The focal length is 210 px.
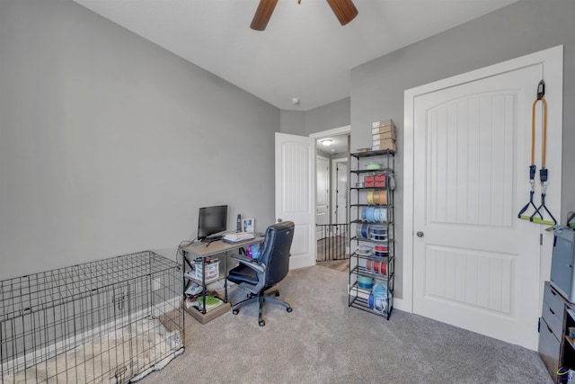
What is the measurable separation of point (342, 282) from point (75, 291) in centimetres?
284

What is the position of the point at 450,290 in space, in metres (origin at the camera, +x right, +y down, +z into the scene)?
(1.57, 0.94, 1.99)

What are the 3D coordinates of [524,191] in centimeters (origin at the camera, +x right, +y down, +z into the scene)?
(192, -1, 168)

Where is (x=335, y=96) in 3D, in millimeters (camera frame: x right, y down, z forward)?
(763, -1511, 3283)

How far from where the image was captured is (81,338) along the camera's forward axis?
1719 millimetres

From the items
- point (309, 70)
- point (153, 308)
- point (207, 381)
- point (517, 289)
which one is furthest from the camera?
point (309, 70)

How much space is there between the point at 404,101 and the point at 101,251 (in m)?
3.29

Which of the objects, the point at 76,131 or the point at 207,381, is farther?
the point at 76,131

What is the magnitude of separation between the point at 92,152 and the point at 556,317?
3.72 meters

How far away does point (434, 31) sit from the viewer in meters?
2.01

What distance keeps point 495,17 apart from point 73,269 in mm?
4154

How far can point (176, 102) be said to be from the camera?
7.76ft

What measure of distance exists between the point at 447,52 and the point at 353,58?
2.96 feet

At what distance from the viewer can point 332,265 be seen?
369 cm

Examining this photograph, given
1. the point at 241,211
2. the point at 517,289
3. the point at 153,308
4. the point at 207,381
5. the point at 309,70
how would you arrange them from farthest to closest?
1. the point at 241,211
2. the point at 309,70
3. the point at 153,308
4. the point at 517,289
5. the point at 207,381

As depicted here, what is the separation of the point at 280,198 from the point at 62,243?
2384 millimetres

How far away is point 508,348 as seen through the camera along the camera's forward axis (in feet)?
5.49

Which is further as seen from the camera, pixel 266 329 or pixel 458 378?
pixel 266 329

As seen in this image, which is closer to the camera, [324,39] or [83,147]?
[83,147]

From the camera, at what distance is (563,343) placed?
1.28 meters

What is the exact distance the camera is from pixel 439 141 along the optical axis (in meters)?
2.03

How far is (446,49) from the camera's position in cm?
200

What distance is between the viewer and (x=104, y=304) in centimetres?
184
